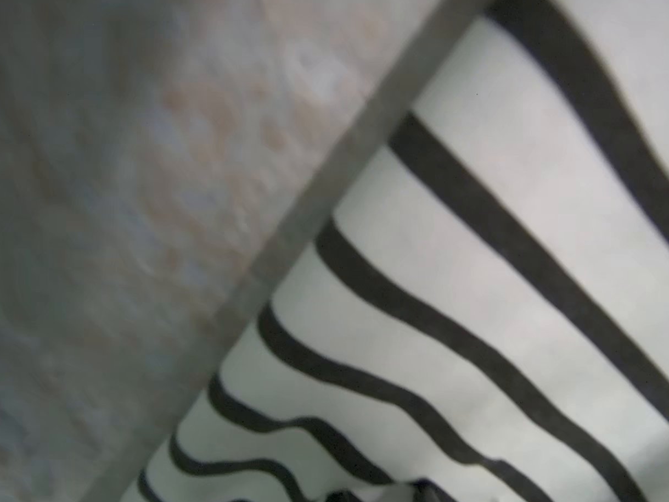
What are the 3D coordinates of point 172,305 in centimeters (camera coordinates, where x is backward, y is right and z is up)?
(-7.9, -3.3, -1.1)

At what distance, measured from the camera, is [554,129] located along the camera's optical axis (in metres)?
0.050

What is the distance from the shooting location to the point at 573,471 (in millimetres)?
77

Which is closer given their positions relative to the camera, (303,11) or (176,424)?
(303,11)

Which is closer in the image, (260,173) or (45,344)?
(260,173)

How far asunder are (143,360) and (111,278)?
1.9cm

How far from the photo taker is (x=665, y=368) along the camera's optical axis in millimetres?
60

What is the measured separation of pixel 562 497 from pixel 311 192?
0.090 meters

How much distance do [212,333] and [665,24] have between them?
86mm

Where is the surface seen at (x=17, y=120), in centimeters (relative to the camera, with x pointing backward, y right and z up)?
(-6.9, -5.1, 1.9)

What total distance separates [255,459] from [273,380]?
2.5 centimetres

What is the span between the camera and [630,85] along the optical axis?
45mm

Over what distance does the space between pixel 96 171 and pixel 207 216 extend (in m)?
0.019

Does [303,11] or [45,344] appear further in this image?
[45,344]

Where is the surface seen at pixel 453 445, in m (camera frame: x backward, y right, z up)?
(-0.080, 0.028, -0.042)

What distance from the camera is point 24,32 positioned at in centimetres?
6.4

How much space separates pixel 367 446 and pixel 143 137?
74 mm

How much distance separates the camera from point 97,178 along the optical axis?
71 millimetres

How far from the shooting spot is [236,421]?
0.286 ft

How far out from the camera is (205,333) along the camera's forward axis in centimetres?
8.0

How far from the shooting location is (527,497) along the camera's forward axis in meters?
0.082
